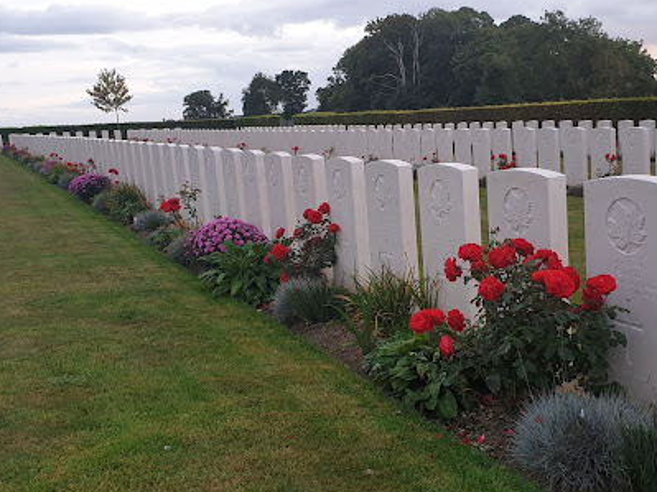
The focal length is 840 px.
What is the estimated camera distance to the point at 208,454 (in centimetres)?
421

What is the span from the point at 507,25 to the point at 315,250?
59.4m

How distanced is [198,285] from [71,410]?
134 inches

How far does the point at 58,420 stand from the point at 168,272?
14.3 feet

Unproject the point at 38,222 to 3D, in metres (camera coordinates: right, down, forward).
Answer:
(-4.78, -0.38, 13.83)

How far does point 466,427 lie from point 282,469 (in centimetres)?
106

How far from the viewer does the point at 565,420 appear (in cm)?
374

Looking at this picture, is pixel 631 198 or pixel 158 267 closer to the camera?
pixel 631 198

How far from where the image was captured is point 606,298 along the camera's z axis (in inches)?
166

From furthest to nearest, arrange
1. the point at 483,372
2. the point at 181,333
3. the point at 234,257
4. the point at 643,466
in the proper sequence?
the point at 234,257, the point at 181,333, the point at 483,372, the point at 643,466

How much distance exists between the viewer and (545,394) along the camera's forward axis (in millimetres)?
4252

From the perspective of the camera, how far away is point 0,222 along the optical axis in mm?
14070

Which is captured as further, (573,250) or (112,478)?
(573,250)

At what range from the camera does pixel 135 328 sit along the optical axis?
6.76 metres

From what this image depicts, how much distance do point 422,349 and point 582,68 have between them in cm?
4434

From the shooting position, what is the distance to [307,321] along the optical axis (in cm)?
667

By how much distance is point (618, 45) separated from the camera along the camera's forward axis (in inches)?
1808

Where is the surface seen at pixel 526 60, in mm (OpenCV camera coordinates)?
(11580, -10905, 49038)

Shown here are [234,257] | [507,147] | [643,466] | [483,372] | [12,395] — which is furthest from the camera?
[507,147]

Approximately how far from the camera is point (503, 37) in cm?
5222

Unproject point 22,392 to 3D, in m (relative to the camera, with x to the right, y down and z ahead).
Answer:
(-1.93, 0.92, 5.27)

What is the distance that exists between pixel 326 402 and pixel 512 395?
109 centimetres
